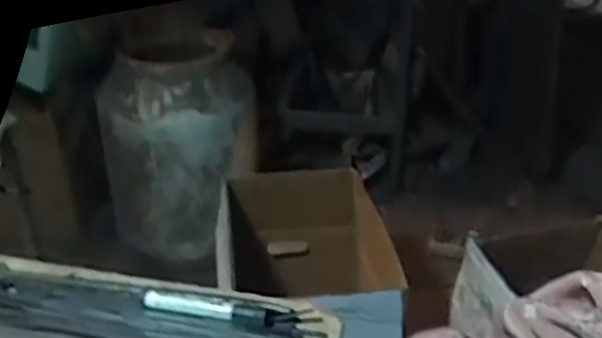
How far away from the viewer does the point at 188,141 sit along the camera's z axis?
1376mm

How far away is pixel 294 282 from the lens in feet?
4.325

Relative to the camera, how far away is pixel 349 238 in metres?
1.257

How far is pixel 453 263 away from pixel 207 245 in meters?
0.577

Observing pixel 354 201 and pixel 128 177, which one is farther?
pixel 128 177

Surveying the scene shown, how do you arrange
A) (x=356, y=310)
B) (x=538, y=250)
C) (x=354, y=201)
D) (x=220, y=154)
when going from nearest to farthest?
(x=356, y=310) → (x=538, y=250) → (x=354, y=201) → (x=220, y=154)

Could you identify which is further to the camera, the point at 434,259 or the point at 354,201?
the point at 434,259

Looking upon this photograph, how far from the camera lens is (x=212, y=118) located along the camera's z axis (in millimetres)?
1384

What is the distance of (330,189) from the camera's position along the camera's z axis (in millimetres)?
1209

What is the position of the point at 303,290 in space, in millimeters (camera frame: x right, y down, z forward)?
(5, 250, 1322)

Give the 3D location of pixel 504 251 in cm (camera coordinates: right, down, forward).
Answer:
(33.5, 13.6, 105.7)

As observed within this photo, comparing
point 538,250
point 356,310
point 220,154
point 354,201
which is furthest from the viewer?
point 220,154

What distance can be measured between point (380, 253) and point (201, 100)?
1.756 ft

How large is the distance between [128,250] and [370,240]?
0.655 m

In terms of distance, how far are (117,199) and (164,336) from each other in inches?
39.18

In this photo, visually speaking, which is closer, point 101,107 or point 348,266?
point 348,266

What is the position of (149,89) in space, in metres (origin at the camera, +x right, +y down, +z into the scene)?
(-0.326, -0.171, 1.378)

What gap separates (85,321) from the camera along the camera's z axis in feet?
1.967

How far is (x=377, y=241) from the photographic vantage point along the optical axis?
113.7 cm

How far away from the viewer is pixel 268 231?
1266mm

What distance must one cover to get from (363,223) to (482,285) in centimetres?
27.5

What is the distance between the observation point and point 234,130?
4.691 feet

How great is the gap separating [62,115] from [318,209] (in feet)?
2.200
